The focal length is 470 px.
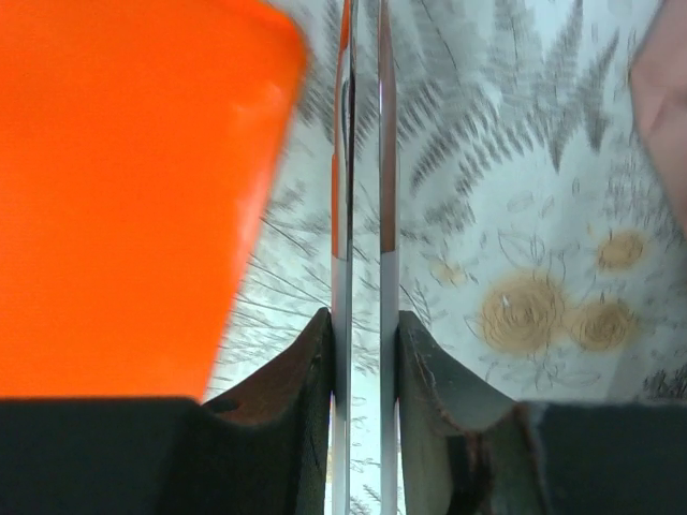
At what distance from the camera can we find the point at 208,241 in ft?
0.76

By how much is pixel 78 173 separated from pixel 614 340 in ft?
0.91

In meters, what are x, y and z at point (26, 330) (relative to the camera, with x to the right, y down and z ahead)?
(-0.169, 0.039, 0.255)

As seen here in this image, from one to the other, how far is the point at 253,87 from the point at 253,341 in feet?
0.41

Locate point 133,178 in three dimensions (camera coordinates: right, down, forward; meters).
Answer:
(-0.100, -0.038, 0.227)

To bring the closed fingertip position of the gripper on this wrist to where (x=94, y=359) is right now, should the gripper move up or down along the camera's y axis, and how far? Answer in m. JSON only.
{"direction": "down", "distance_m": 0.035}

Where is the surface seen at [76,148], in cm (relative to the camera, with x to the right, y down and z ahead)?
(-12.6, -5.2, 22.6)

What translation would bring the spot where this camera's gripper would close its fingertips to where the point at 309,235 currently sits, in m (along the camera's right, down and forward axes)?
(-0.024, -0.031, 0.079)

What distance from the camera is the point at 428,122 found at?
20.9cm

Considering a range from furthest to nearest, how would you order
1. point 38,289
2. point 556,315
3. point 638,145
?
point 38,289, point 556,315, point 638,145

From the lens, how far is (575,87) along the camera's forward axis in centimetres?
19.9

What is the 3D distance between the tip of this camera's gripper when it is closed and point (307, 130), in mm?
105

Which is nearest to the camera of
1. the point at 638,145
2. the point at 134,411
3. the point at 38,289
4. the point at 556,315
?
the point at 134,411

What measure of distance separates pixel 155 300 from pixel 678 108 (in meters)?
0.26

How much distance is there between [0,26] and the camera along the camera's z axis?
0.701ft

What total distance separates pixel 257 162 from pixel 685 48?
0.627 feet

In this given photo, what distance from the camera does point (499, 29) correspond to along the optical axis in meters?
0.20

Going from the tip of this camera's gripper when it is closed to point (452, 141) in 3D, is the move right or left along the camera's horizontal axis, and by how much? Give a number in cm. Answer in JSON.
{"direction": "right", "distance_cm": 4.2}

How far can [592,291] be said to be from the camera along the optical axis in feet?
0.73

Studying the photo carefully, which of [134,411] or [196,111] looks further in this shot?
[196,111]

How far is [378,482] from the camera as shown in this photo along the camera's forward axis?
10.24 inches

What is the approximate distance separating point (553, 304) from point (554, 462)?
0.22 m

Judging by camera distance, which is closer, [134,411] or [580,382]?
[134,411]

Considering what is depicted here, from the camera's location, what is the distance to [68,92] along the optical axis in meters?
0.22

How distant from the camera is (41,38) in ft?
0.70

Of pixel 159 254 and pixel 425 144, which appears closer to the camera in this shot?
pixel 425 144

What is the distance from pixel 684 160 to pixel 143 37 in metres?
0.24
